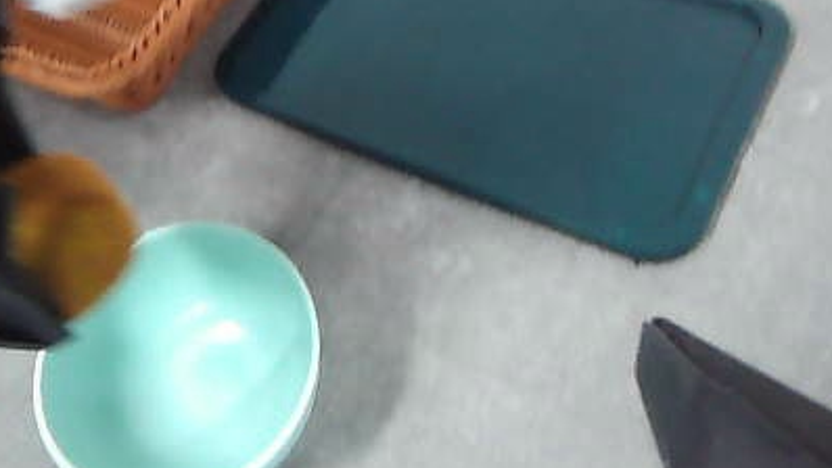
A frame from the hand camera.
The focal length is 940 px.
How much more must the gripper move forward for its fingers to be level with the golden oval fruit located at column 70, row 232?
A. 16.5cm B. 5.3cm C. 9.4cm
A
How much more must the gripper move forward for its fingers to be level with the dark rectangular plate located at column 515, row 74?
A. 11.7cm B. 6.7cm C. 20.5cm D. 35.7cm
D
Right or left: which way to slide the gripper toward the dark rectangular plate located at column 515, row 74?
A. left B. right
B
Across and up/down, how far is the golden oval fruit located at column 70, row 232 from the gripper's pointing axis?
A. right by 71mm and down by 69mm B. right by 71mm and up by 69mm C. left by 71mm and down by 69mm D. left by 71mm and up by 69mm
C
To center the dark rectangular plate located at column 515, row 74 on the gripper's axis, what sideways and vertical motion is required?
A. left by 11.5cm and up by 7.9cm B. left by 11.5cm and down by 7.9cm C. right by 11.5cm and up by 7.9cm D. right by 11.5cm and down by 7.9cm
D
